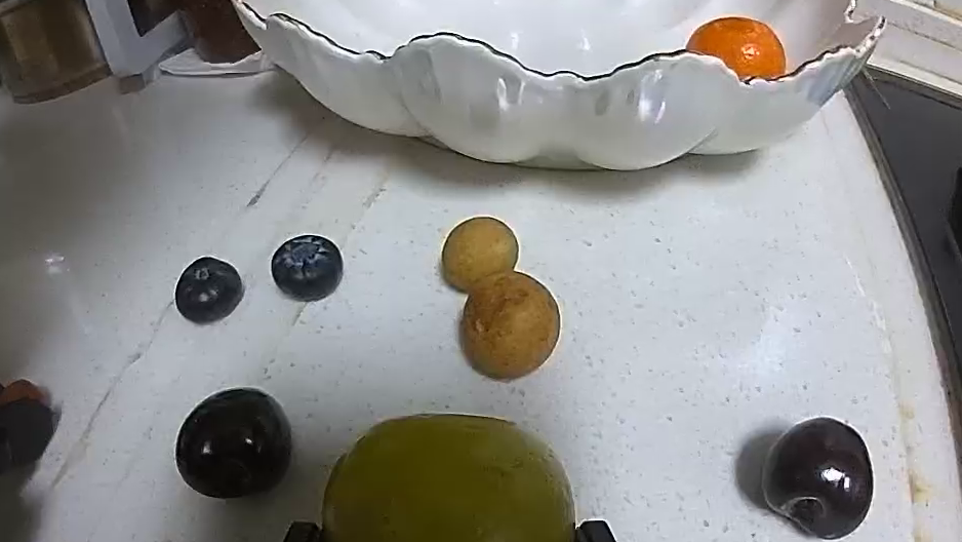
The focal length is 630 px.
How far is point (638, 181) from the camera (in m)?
0.23
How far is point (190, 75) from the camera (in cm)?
33.1
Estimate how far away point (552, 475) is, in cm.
10.9
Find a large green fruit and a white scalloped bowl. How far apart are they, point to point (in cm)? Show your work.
Large green fruit: at (447, 514), depth ≈ 9.9 cm
White scalloped bowl: at (521, 33), depth ≈ 30.6 cm
Difference across the image ≈ 20.6 cm
Depth difference = 30.6 - 9.9 = 20.7 cm
Straight-line distance = √(difference across the image² + depth difference²) = √(20.6² + 20.7²) = 29.2 cm
